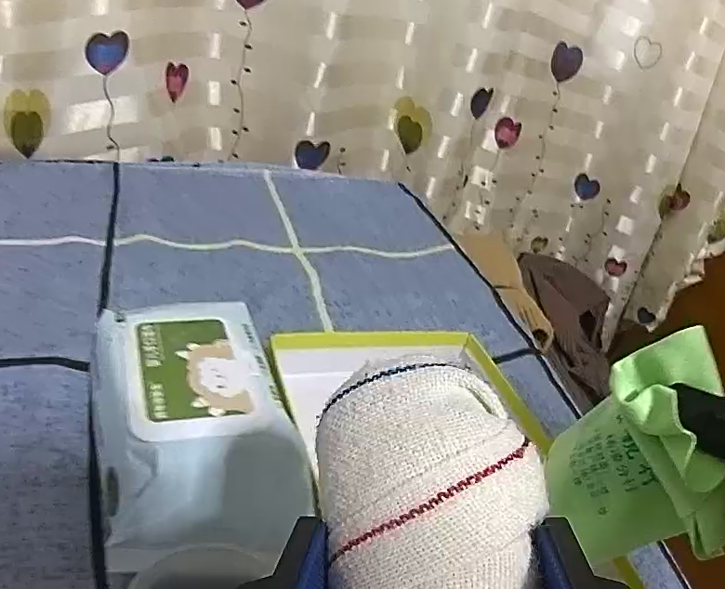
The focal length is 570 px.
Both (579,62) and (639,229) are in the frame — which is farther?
(639,229)

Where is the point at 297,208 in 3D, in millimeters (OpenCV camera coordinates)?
(-66, -88, 577)

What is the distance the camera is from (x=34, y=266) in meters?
0.397

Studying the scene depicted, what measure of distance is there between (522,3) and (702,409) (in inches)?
24.88

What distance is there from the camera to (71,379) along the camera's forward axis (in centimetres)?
31.5

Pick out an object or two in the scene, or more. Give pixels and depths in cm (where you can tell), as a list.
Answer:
- green-rimmed white box (375, 343)
- white bandage roll (431, 452): 10.4 cm
- crumpled green cloth (654, 471): 17.7 cm

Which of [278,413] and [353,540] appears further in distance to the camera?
[278,413]

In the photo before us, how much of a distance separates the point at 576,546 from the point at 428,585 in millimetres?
30

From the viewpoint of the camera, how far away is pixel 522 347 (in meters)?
0.451

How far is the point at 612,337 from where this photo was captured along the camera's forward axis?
3.520 feet

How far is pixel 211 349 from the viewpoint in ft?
0.910

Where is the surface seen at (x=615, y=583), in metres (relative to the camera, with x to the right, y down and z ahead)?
(0.043, 0.049, 0.081)

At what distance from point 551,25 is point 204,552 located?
30.90 inches

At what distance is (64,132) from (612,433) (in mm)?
585

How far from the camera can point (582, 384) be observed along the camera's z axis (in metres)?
0.811

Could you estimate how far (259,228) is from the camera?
528 millimetres

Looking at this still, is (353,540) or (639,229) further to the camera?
(639,229)

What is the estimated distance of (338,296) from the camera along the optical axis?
1.512 feet
